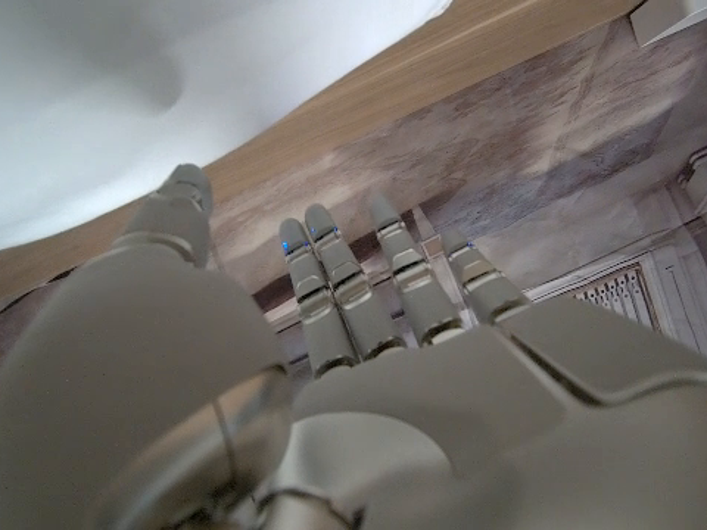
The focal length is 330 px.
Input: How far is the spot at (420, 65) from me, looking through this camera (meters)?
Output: approx. 0.342 m
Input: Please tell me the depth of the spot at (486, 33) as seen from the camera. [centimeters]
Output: approx. 33.9 cm
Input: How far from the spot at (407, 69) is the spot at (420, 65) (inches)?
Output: approx. 0.6 in
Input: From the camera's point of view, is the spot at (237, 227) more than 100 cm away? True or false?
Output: false
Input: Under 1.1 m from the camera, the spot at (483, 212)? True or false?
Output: true
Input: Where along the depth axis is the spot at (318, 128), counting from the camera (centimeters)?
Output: approx. 39.0 cm
